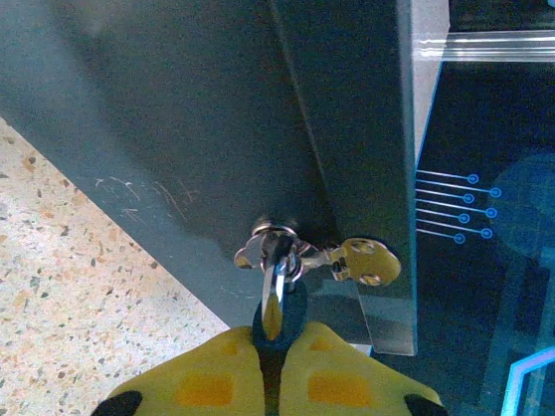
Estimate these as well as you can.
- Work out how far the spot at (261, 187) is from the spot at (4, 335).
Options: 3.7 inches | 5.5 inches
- 3.7 inches
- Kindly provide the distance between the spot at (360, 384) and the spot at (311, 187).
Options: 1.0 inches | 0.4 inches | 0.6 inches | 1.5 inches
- 1.5 inches
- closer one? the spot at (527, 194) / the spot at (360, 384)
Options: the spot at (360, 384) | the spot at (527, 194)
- the spot at (360, 384)
